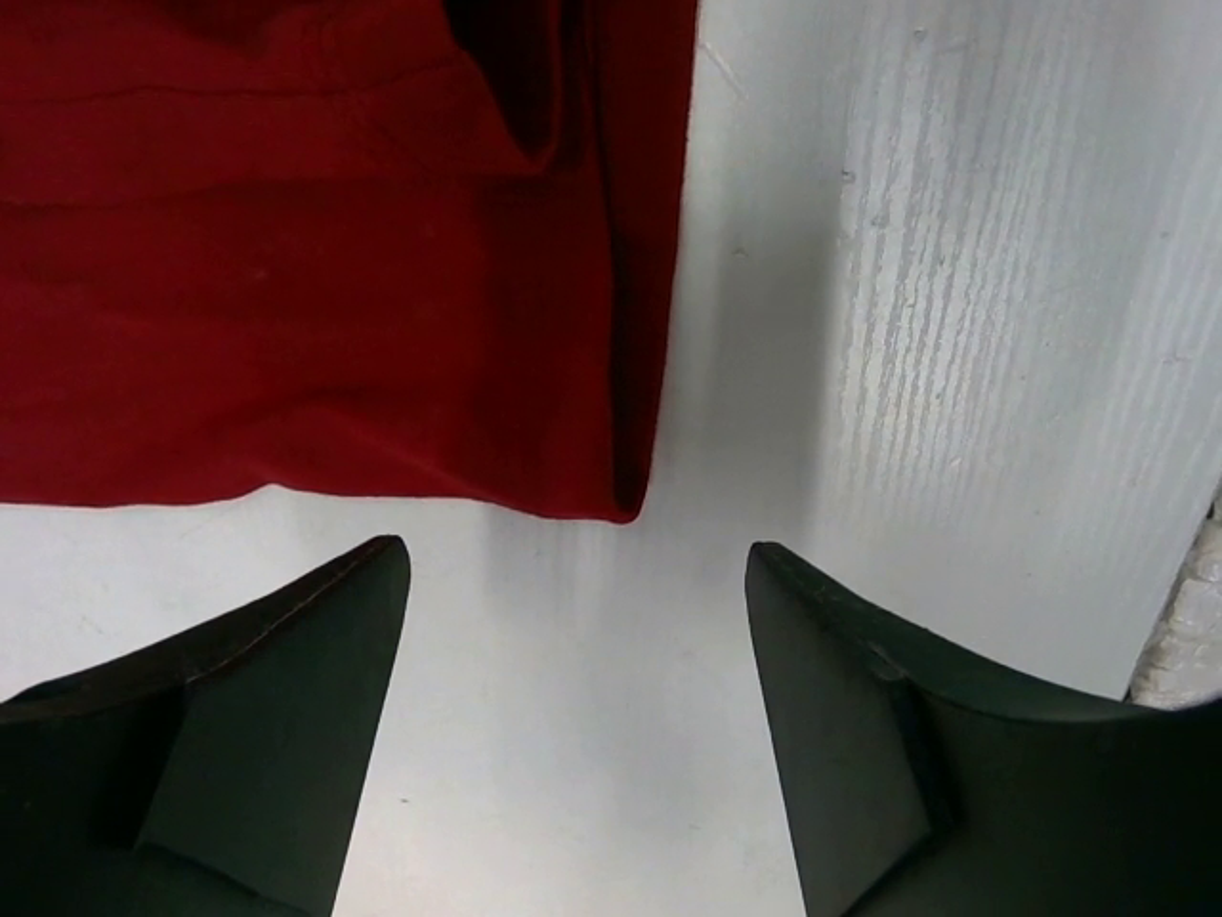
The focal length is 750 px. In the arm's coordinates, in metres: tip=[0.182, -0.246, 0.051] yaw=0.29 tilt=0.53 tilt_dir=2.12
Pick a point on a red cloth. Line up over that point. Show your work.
Red cloth: at (333, 247)
Spot straight below the gripper: (592, 513)
Gap right in the image ≈ -0.055 m
Gap up in the image ≈ 0.057 m
Image right, in the arm's axes = (cos(yaw), sin(yaw)) = (cos(0.29), sin(0.29)) = (0.958, 0.286)
Image up, in the arm's axes = (-sin(yaw), cos(yaw)) = (-0.286, 0.958)
Move = gap right × image right + gap up × image up = -0.055 × (0.958, 0.286) + 0.057 × (-0.286, 0.958) = (-0.069, 0.039) m
New position = tip + move = (0.182, -0.246) + (-0.069, 0.039) = (0.113, -0.207) m
Distance to move = √((-0.069)² + 0.039²) = 0.079 m
Lined up before moving (within 0.02 m)? 0.079 ≥ 0.02, so no
